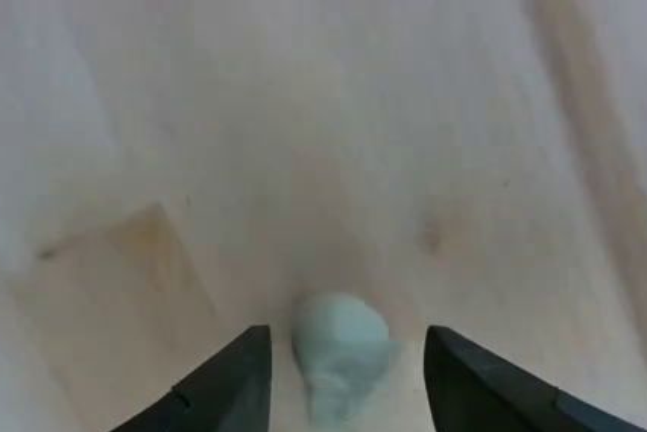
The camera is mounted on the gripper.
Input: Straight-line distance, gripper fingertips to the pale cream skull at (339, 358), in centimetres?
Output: Distance is 0.7 cm.
